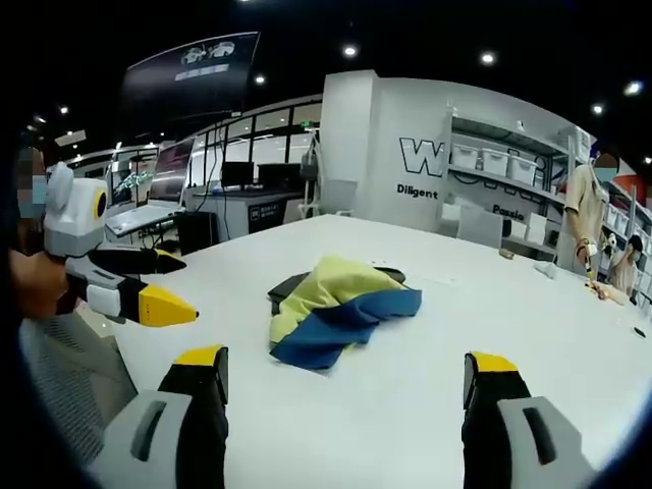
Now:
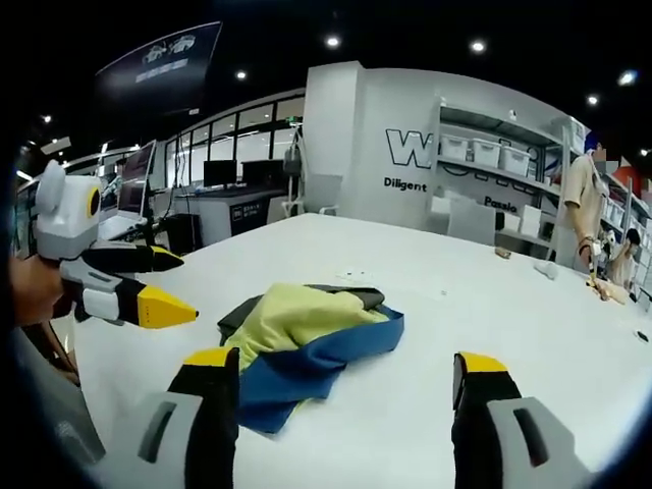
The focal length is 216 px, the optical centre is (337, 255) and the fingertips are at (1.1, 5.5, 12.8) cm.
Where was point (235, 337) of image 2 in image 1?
[288, 301]
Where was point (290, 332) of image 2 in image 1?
[335, 294]
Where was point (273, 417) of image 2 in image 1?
[324, 356]
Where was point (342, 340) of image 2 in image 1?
[377, 300]
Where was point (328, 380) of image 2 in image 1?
[367, 331]
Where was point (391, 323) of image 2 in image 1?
[412, 292]
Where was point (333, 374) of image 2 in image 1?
[370, 327]
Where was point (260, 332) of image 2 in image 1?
[314, 292]
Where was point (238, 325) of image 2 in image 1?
[288, 293]
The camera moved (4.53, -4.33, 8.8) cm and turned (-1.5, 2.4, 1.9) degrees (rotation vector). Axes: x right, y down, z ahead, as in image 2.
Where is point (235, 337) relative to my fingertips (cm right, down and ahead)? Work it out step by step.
In image 1: (288, 301)
Lens distortion: too large to triangulate
Depth by eye ≈ 25.5 cm
Right of the camera ≈ -13.9 cm
Down from the camera ≈ 11.2 cm
From the fingertips = (right, down, depth) − fingertips = (-13.9, 11.2, 25.5) − (1.1, 5.5, 12.8) = (-15.0, 5.7, 12.7) cm
Would closing now pinch that exact spot? no
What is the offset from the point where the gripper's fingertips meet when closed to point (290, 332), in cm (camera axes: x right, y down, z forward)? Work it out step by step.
In image 1: (335, 294)
Lens distortion: too large to triangulate
Depth by eye ≈ 25.0 cm
Right of the camera ≈ -5.8 cm
Down from the camera ≈ 9.5 cm
From the fingertips = (right, down, depth) − fingertips = (-5.8, 9.5, 25.0) − (1.1, 5.5, 12.8) = (-6.9, 4.0, 12.2) cm
Would closing now pinch that exact spot? no
